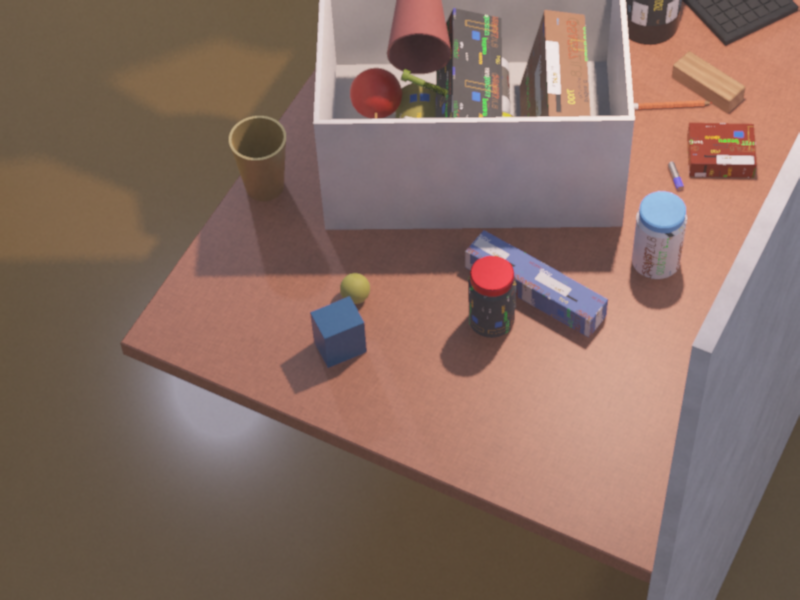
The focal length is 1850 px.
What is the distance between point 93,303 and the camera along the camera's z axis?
3.28 m

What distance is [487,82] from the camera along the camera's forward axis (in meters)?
2.43

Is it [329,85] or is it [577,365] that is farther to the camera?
[329,85]

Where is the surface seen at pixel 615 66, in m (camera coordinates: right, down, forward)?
(0.292, -0.316, 2.503)

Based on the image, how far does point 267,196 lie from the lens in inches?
99.05

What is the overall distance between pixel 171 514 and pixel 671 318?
1019mm

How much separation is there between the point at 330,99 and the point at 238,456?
79.2 cm

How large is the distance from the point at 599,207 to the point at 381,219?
290 millimetres

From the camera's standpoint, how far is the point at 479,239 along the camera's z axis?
7.970 ft

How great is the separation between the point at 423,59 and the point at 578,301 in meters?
0.40

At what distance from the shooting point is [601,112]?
102.10 inches

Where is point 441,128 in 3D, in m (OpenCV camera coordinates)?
(0.052, -0.215, 2.319)

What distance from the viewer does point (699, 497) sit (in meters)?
2.14

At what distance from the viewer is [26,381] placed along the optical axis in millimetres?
3188

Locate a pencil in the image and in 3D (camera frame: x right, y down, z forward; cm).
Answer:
(670, 104), at (37.9, -27.4, 259.1)

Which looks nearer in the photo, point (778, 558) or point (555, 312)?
point (555, 312)

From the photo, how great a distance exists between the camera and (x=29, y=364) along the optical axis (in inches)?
126.29

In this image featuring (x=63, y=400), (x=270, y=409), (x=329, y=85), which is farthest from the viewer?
(x=63, y=400)

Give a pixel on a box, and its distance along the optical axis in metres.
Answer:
[544,286], 2.383 metres
